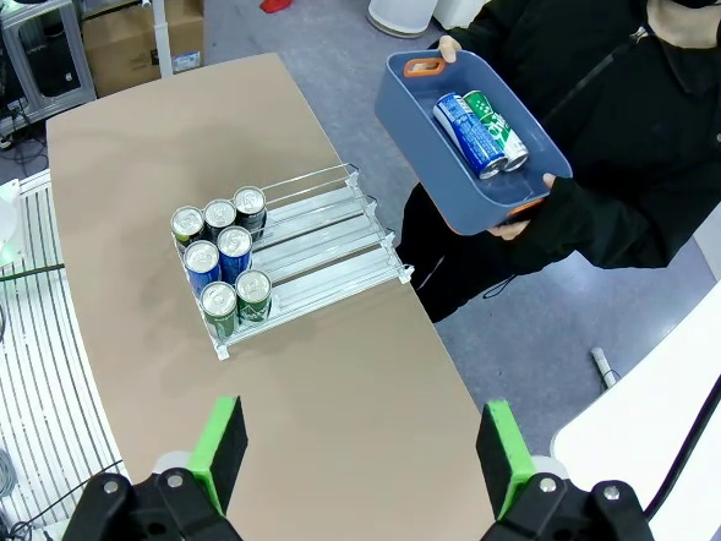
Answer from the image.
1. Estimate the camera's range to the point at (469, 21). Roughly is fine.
2.5 m
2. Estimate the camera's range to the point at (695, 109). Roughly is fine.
0.5 m
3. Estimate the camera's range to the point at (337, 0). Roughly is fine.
2.5 m
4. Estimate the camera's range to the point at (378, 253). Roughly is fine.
0.8 m
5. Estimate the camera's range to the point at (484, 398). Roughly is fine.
1.7 m
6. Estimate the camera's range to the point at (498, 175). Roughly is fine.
0.6 m
